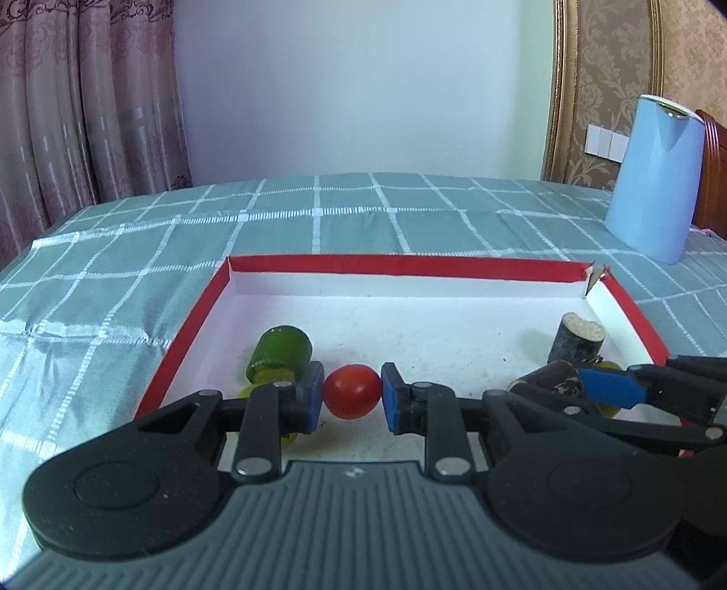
Which of these two is further from the camera: pixel (102, 403), pixel (386, 481)?
pixel (102, 403)
Which of these two is further from the camera: pixel (188, 110), pixel (288, 221)?
pixel (188, 110)
Which of these two is further from the camera: pixel (480, 281), pixel (412, 221)?
pixel (412, 221)
Find the distance between pixel (319, 296) and the camera.
26.2 centimetres
Estimate how far pixel (319, 296) lies from pixel (288, 221) in the physical scene.
15.5 centimetres
Could you tell me how far apart pixel (480, 281) and pixel (188, 110) really are?
118.7 centimetres
